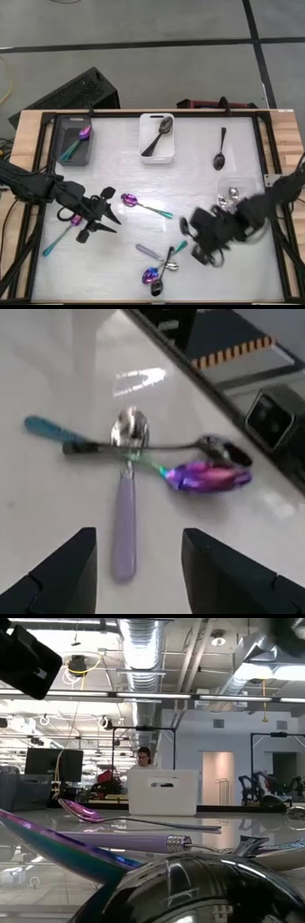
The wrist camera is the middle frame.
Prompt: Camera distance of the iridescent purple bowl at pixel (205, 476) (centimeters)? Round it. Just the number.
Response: 32

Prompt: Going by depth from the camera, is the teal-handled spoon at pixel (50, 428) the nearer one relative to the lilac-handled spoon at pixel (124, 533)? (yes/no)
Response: no

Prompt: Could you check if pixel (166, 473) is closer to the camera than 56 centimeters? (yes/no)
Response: yes

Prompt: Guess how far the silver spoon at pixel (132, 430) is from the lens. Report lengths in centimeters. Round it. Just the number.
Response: 35

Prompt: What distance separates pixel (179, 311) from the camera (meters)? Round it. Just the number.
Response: 0.73

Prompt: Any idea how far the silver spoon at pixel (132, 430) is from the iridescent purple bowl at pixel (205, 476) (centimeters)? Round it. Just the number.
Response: 8

